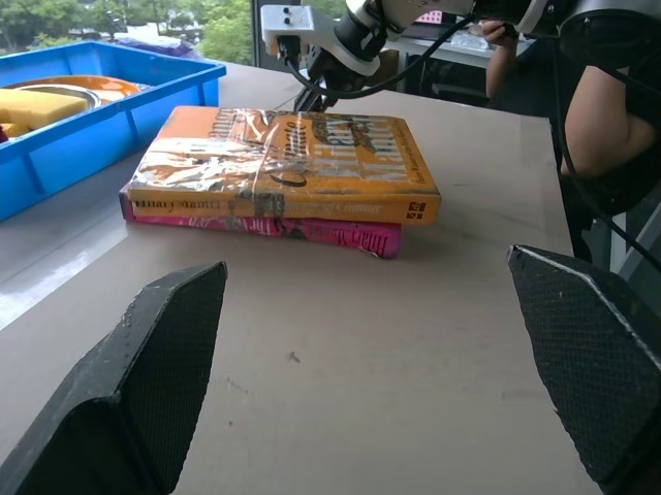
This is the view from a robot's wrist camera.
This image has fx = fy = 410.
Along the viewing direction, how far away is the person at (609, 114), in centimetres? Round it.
66 centimetres

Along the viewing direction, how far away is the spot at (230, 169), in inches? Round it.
12 inches

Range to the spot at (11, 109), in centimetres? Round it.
37 centimetres

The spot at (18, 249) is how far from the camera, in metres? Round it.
0.29 metres

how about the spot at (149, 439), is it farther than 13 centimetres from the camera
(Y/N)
N

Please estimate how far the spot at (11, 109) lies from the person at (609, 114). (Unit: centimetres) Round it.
81 centimetres

